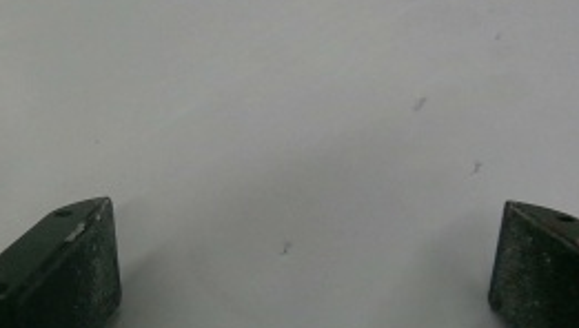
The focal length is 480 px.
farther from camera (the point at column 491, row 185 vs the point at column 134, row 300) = point at column 491, row 185
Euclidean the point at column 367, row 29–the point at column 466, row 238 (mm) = 67
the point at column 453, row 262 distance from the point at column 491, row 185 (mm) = 23
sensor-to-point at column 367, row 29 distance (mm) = 143
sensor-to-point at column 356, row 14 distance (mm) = 146
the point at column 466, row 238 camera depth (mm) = 109
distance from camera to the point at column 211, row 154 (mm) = 117
